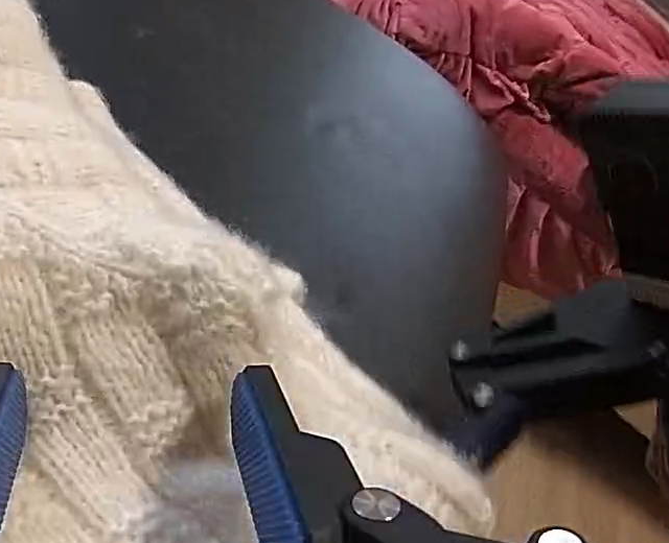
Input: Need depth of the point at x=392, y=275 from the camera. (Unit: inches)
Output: 12.4 in
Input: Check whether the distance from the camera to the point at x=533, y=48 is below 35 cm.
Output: no
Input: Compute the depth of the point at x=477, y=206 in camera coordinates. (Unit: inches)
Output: 16.4 in
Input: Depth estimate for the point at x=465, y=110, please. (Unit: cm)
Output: 53.1 cm
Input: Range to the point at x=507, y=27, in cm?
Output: 85.0 cm
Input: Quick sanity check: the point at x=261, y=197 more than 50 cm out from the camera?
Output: no
